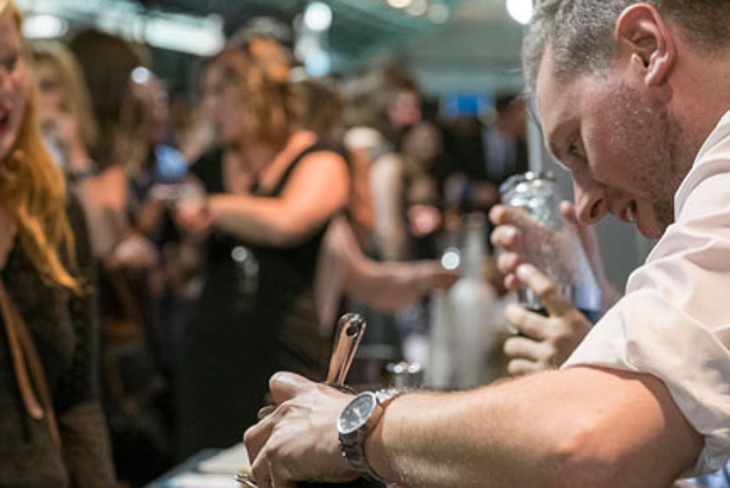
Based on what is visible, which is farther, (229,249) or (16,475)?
(229,249)

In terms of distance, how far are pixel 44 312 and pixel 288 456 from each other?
53.0 inches

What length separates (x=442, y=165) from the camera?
33.0 feet

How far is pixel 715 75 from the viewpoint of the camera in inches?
62.0

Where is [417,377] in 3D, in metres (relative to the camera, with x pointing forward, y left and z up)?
(2.50, -0.09, -0.23)

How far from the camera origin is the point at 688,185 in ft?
4.45

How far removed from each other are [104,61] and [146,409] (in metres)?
1.27

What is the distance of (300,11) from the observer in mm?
15719

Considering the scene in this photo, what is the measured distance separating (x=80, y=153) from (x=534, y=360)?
3019mm

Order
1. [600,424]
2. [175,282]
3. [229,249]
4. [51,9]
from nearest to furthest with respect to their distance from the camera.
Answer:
[600,424] < [229,249] < [175,282] < [51,9]

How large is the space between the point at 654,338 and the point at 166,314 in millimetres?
5349

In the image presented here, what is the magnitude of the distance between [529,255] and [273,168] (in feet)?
8.74

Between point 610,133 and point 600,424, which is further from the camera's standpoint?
point 610,133

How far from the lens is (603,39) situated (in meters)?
1.59

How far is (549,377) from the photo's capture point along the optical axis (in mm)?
1266

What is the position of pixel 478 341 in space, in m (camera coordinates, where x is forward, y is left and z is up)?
(5.09, -0.40, -0.34)

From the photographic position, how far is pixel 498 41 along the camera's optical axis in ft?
110

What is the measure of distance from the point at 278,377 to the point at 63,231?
1.30 metres

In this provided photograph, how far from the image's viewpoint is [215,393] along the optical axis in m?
4.79

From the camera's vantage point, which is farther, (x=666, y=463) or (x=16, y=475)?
(x=16, y=475)

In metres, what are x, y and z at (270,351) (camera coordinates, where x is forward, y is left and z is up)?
(4.75, 0.31, -0.35)

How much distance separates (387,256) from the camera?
8.10m

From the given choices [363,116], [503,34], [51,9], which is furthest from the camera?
[503,34]
